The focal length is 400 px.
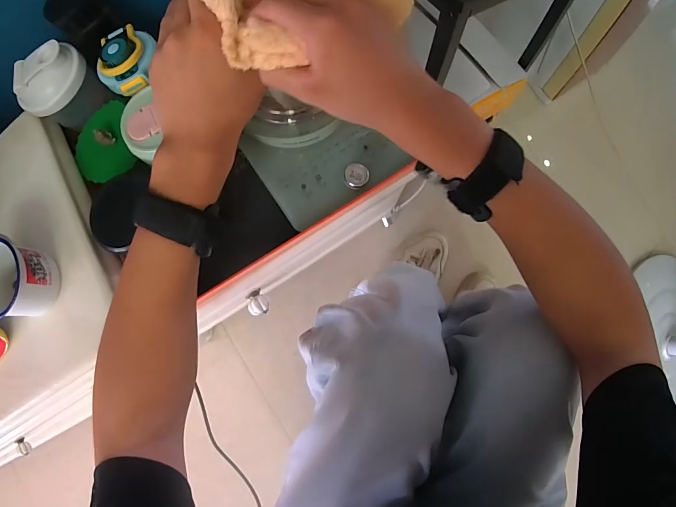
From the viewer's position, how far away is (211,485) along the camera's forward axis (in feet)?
2.451

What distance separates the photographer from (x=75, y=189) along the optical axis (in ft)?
1.199

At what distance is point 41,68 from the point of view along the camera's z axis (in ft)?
1.003

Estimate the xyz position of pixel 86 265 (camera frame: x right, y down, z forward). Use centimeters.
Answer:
(-23.9, 0.9, 33.4)

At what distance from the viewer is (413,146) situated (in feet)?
0.817

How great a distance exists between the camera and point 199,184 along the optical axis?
248mm

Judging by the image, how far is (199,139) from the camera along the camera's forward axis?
24.6 centimetres

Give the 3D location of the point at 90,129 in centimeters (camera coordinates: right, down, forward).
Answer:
(-28.5, -15.6, 39.9)

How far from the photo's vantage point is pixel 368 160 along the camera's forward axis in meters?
0.448

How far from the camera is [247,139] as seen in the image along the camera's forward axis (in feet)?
1.548

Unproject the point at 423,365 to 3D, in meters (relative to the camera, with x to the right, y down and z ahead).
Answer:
(0.067, 0.081, 0.291)

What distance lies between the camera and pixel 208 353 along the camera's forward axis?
0.788 meters

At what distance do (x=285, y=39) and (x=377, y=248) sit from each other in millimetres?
620
